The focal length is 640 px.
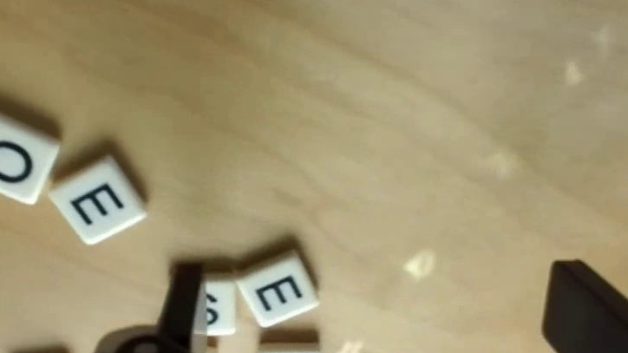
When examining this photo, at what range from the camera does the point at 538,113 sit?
0.17m

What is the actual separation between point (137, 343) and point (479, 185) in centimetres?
10.1

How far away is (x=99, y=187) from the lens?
15.4 centimetres

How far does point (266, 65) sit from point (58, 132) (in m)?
0.05

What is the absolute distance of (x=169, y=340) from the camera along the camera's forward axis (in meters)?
0.12

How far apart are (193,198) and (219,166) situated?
0.01m

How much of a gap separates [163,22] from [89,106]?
1.07 inches

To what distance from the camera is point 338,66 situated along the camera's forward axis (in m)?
0.15

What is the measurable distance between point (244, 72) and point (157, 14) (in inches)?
0.94

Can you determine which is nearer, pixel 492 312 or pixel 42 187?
pixel 42 187

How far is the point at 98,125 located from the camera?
0.15 meters

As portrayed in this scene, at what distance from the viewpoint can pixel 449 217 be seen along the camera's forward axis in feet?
0.57

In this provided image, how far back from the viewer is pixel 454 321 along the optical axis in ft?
0.62

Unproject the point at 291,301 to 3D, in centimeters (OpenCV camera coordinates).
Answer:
(-0.6, 3.5, 17.5)

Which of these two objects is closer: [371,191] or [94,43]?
[94,43]

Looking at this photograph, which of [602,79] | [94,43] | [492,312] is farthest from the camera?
[492,312]

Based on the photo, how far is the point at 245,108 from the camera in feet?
0.51

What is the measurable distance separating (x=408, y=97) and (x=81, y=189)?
8.4 cm

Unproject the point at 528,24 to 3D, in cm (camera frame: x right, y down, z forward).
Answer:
(5.0, -3.6, 15.7)

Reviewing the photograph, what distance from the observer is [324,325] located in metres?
0.18

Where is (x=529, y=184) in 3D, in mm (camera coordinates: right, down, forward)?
(57, 2, 174)

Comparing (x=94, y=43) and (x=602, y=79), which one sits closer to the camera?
(x=94, y=43)

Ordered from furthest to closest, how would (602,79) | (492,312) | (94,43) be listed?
(492,312) > (602,79) > (94,43)
